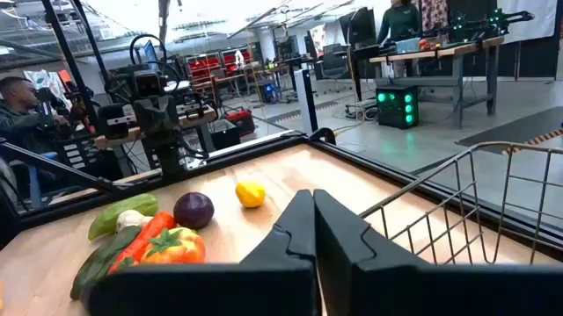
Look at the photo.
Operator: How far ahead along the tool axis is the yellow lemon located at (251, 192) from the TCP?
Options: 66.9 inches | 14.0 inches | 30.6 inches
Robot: 14.0 inches
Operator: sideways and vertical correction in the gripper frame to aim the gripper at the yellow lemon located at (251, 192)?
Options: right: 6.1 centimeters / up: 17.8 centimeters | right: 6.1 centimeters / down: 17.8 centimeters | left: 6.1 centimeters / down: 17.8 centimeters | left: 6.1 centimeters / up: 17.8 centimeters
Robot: left: 6.1 centimeters / down: 17.8 centimeters
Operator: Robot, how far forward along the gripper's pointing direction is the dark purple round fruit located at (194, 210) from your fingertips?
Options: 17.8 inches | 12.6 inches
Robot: 12.6 inches
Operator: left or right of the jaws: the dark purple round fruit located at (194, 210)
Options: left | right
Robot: left
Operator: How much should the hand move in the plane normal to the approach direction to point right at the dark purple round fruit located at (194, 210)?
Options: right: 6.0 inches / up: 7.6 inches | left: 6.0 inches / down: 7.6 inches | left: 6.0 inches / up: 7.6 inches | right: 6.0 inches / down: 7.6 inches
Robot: left: 6.0 inches / down: 7.6 inches
